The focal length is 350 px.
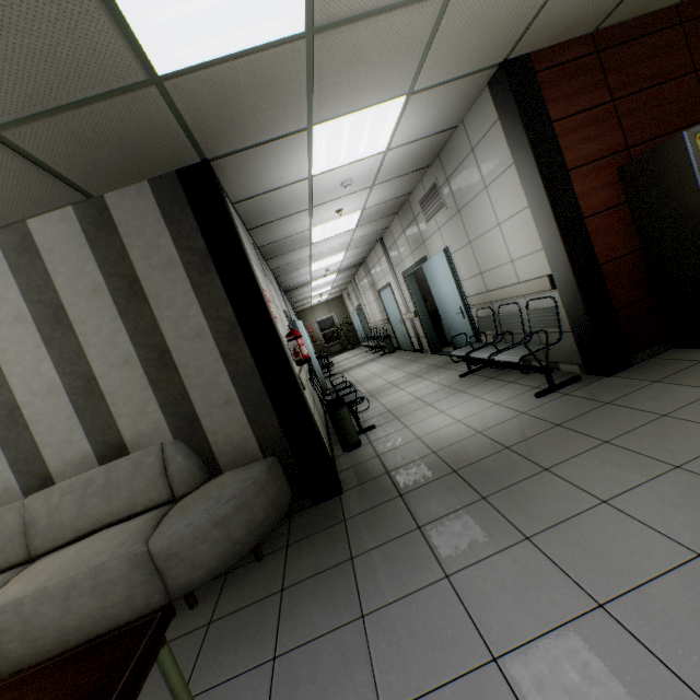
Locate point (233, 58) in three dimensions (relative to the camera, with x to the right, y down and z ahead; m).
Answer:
(-0.74, -1.84, 2.21)

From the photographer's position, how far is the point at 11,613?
229 centimetres

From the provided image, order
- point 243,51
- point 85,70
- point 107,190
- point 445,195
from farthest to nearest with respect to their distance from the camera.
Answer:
1. point 445,195
2. point 107,190
3. point 243,51
4. point 85,70

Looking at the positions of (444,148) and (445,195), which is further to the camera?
(445,195)

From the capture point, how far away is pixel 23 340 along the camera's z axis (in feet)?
9.90

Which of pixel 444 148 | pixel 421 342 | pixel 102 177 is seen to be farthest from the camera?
pixel 421 342

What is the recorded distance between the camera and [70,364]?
121 inches

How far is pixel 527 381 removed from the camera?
4.39 m

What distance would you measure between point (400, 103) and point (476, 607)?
4.02 m

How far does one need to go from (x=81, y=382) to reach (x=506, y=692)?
3.58 metres

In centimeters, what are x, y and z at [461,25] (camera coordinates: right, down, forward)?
(85, -248, 268)

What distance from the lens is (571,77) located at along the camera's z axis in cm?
349

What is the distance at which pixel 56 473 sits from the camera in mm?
3080

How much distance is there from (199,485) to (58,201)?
2.65 metres

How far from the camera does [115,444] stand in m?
3.13

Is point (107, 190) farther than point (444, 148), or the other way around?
point (444, 148)

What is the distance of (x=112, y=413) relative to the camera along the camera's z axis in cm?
312

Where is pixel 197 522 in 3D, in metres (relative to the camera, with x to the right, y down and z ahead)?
(-1.09, 1.23, 2.49)

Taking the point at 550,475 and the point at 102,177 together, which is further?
the point at 102,177

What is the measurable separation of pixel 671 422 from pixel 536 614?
1.85 m

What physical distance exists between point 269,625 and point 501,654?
132 cm

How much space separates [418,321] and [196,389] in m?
6.69

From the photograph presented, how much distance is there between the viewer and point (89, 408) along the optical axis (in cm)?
309
